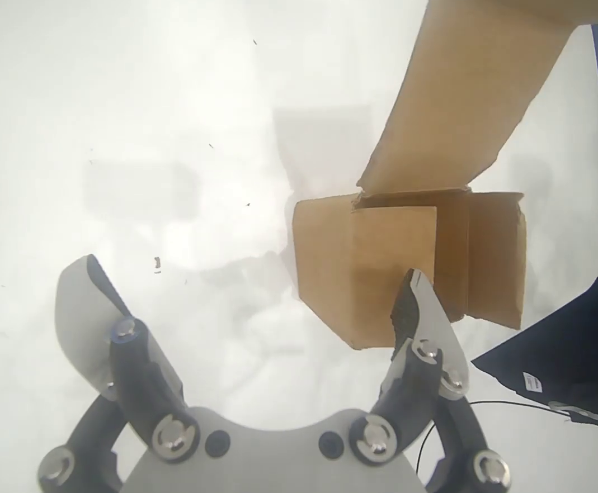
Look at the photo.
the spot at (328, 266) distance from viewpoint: 6.3 inches
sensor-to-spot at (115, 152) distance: 6.6 inches
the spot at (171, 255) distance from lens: 7.3 inches
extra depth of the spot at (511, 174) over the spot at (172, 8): 4.4 inches
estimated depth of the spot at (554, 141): 11.5 inches
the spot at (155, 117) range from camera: 6.8 inches
